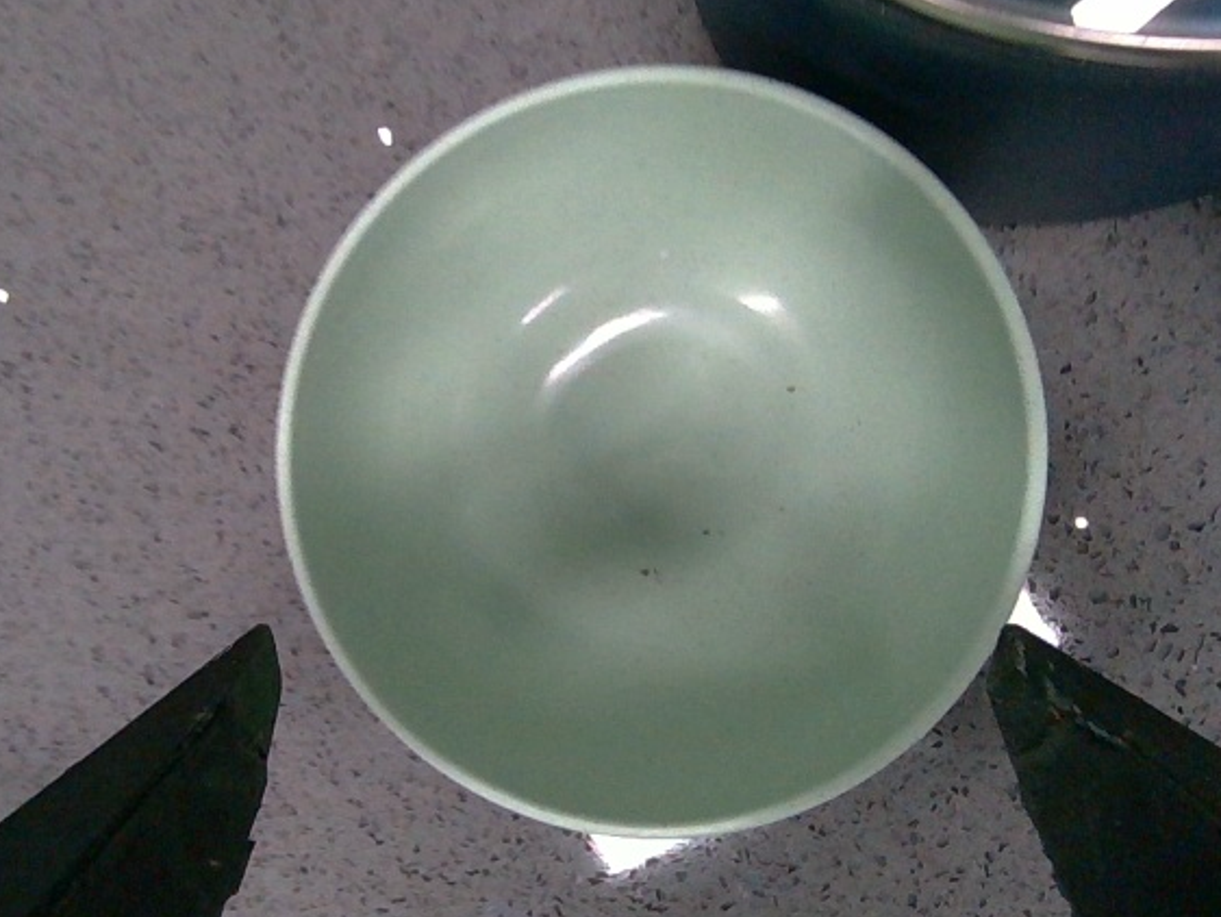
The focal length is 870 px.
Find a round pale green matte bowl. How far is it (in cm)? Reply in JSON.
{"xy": [661, 420], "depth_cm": 19.3}
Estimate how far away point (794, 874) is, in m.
0.19
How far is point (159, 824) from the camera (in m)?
0.07
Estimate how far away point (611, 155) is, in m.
0.16
